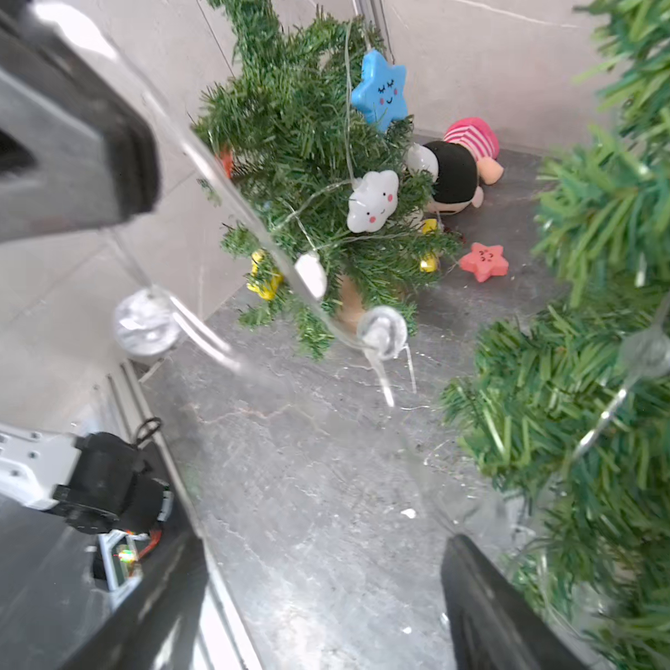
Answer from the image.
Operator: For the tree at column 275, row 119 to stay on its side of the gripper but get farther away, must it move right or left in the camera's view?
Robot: left
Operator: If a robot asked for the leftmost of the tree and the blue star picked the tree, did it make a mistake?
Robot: no
